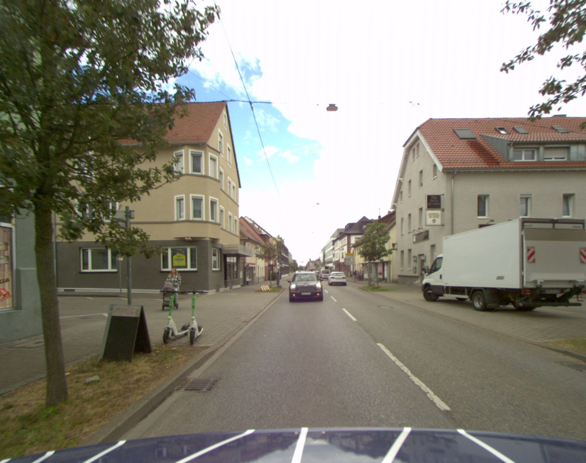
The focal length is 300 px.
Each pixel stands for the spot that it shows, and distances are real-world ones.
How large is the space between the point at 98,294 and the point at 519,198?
2800 cm

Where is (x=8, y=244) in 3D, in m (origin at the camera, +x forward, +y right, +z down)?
(7.08, -6.32, 0.34)

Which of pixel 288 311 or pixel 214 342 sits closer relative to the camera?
pixel 214 342

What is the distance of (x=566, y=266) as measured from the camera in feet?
28.3

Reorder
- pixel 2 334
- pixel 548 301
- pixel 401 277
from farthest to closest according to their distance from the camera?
1. pixel 401 277
2. pixel 548 301
3. pixel 2 334

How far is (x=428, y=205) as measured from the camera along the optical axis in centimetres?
2026

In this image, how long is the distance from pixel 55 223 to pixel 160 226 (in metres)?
18.1

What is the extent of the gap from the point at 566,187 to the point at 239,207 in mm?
25305

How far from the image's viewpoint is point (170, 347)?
21.9ft

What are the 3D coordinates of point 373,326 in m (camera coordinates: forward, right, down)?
(8.71, 2.44, 2.86)

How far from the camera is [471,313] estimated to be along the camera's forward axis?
11.0m

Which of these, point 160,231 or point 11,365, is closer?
point 11,365

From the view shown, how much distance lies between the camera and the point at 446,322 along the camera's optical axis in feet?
30.8

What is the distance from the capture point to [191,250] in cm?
2076

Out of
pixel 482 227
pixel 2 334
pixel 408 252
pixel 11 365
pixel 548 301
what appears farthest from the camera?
pixel 408 252

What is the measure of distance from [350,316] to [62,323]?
986cm

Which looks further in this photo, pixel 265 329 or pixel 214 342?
pixel 265 329

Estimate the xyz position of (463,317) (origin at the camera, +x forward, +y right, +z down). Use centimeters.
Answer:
(1015, 602, 302)

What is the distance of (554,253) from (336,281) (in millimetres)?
22103

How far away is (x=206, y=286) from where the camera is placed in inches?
793

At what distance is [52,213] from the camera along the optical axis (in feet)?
12.3

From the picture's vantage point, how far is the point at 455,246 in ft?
40.3

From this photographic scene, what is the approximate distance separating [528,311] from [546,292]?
72cm
